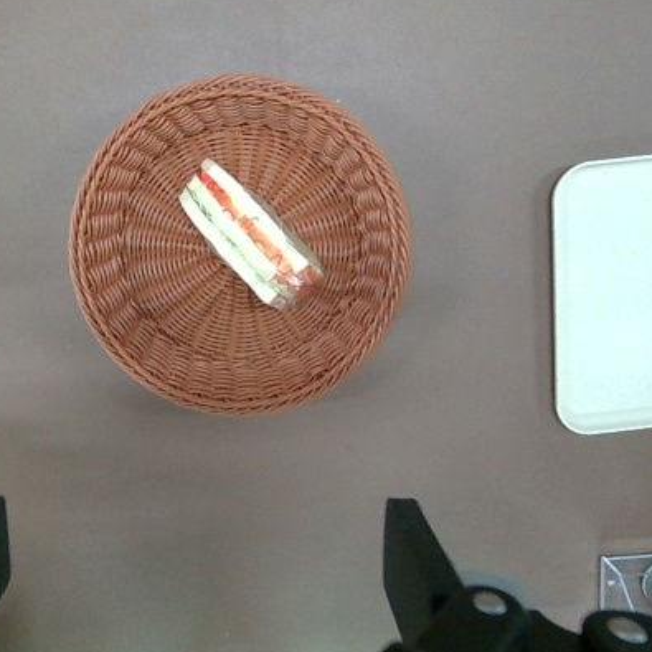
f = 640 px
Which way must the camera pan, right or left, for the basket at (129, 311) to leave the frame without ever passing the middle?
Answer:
Right
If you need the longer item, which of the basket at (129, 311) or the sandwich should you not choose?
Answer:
The sandwich
